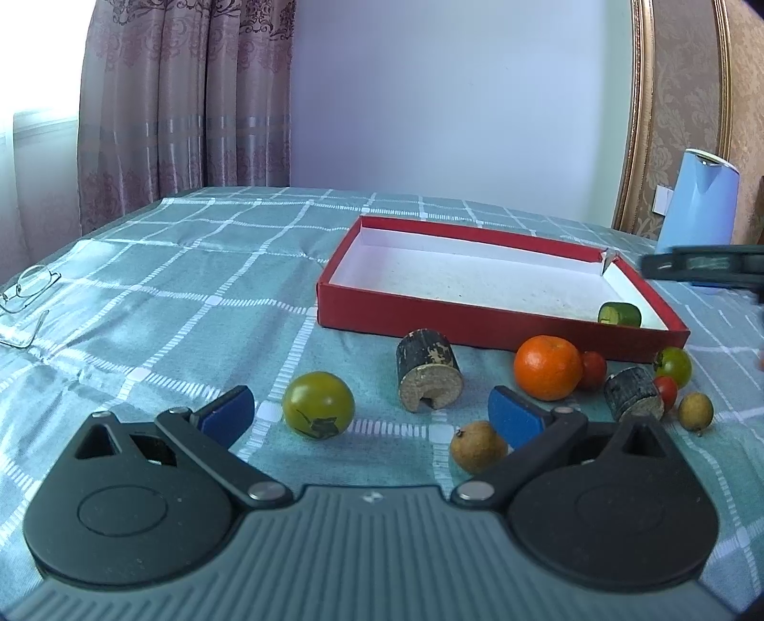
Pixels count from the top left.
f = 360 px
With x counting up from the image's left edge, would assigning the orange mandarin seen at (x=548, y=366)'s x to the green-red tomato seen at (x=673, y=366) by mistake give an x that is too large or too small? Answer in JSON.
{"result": "too small"}

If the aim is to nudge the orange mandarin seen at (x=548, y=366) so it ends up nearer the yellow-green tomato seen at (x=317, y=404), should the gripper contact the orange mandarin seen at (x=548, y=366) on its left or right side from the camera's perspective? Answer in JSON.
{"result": "right"}

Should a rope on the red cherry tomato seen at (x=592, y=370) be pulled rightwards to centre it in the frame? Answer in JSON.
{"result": "no"}

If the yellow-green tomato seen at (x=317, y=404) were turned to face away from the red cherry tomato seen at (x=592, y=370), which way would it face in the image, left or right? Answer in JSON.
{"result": "left"}

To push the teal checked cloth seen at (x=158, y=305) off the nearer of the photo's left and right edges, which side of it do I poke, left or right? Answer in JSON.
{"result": "right"}

